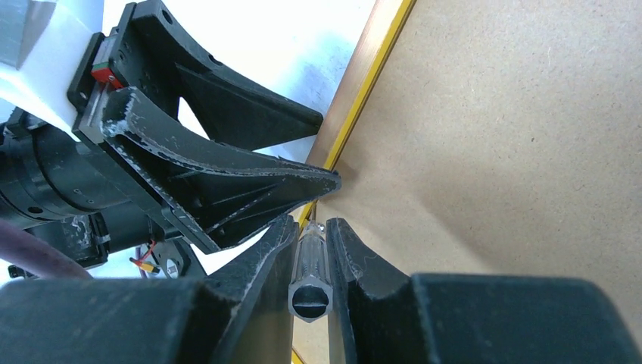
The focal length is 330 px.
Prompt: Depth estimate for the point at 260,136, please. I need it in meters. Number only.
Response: 0.215

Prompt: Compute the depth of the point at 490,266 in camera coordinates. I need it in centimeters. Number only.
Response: 16.3

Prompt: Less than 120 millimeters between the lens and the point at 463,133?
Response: Nope.

